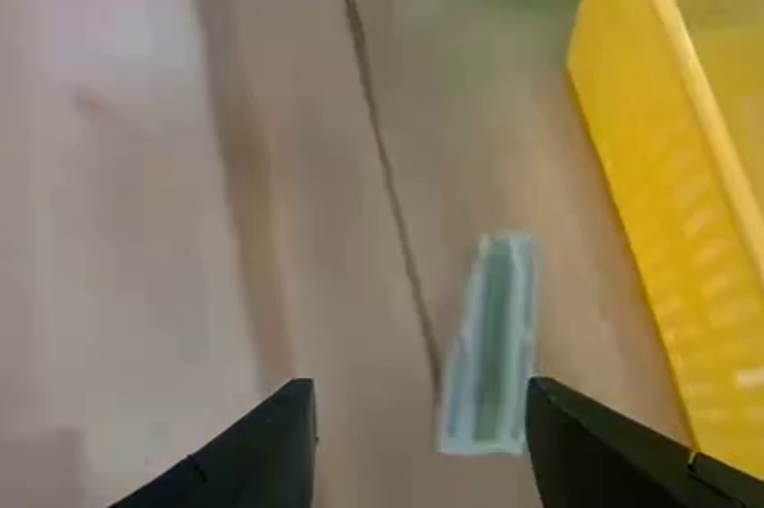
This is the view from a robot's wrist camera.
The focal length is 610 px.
how far sideways is the yellow bin at column 753, row 219 from the tool tip
Round it.
Something like 6 centimetres to the right.
how far up or down should you move the gripper, in its own frame, to line up on the yellow bin at column 753, row 219? Round it.
3 centimetres up in the wrist view.
